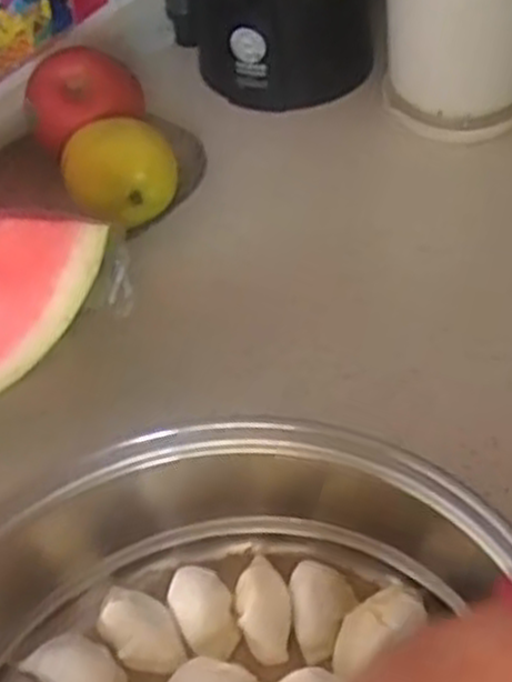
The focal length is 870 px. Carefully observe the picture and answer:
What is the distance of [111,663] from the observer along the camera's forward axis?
39.5cm

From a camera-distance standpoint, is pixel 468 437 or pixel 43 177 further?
pixel 43 177

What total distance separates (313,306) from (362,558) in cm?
18.6

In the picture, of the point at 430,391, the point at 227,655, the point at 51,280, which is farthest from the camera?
the point at 430,391

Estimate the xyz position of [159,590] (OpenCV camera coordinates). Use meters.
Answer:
(-0.047, 0.125, 0.436)

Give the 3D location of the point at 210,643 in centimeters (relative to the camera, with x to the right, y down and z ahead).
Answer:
(-2.0, 13.9, 39.8)

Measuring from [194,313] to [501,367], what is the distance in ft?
0.640

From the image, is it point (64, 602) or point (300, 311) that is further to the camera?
point (300, 311)

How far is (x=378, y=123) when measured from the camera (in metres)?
0.671

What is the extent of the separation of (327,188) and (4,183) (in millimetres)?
238

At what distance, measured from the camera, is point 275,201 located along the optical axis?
2.068 feet

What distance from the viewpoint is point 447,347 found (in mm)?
527

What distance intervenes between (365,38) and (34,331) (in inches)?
14.99

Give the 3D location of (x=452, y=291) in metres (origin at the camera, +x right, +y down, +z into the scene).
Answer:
(0.130, -0.032, 0.561)

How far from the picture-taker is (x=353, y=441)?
377mm

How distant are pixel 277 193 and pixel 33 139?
0.182 m

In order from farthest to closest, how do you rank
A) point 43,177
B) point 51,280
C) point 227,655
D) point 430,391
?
point 43,177 > point 430,391 > point 51,280 > point 227,655

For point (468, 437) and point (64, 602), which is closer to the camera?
point (64, 602)

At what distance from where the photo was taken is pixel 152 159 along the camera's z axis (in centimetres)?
58.4

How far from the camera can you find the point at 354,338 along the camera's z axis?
20.93 inches

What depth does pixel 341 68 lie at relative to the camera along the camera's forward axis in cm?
68.9

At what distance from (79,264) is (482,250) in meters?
0.284

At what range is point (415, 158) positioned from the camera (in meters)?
0.646
